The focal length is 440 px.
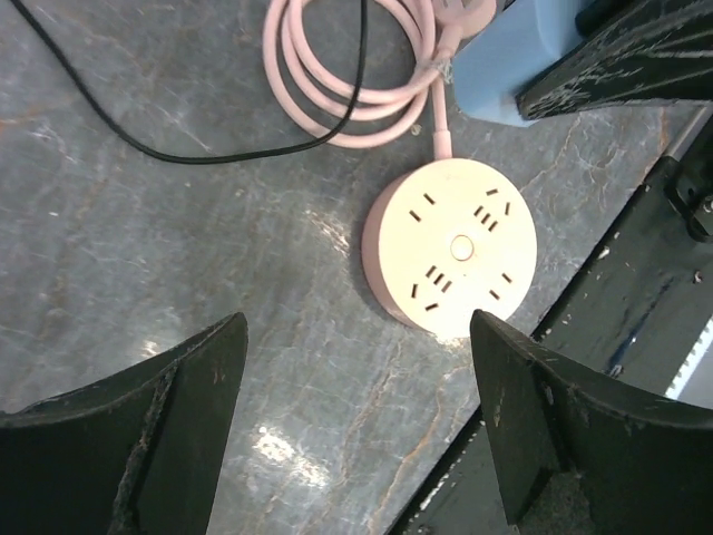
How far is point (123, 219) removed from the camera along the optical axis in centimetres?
21.8

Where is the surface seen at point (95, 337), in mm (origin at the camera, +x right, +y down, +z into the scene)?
(-133, 34, 215)

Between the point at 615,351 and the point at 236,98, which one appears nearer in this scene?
the point at 236,98

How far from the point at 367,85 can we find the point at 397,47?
3.2 centimetres

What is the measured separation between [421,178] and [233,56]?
0.121 m

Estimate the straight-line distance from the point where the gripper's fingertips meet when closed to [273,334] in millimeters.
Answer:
105

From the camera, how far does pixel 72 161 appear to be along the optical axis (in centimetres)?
21.1

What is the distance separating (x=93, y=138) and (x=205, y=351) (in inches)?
6.43

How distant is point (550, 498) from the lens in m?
0.086

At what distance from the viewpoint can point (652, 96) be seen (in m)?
0.140

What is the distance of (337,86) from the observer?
0.780 feet

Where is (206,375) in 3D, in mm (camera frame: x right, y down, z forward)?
(-40, 27, 111)

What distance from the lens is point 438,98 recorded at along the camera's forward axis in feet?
0.842

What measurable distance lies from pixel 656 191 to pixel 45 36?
0.393 m

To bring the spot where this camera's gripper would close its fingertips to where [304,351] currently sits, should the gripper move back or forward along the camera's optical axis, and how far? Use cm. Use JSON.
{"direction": "forward", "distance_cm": 9.7}

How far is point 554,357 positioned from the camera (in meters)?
0.103

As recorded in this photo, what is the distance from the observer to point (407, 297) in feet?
0.768

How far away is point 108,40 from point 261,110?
0.080 metres

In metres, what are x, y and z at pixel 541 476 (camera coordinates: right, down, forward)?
(0.037, 0.043, 0.090)

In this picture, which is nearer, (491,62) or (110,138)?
(491,62)

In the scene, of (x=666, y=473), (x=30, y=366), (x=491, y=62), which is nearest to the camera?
(x=666, y=473)

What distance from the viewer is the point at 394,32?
26.1cm

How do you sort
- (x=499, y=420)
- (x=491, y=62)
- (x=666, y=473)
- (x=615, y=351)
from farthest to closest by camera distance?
(x=615, y=351) → (x=491, y=62) → (x=499, y=420) → (x=666, y=473)

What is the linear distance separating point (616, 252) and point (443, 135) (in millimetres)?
162

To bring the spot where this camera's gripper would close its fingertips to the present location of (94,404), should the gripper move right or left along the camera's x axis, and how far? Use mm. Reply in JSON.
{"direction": "left", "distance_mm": 45}

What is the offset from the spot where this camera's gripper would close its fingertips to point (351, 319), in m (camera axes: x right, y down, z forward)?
(-0.005, 0.011, 0.106)
